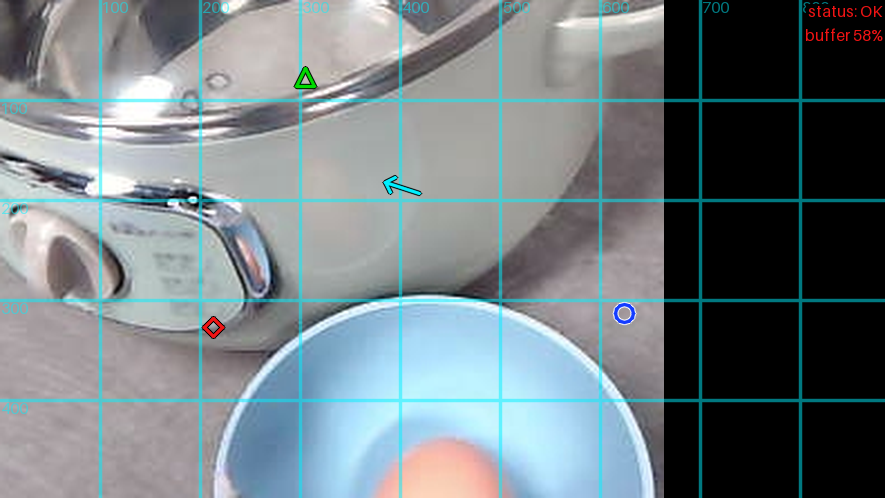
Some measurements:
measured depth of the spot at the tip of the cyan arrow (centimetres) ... 28.9
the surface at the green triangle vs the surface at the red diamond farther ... surface at the green triangle
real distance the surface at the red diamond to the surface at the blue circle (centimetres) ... 14.9
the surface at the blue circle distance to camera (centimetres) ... 36.8
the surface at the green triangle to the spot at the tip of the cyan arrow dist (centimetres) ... 15.1
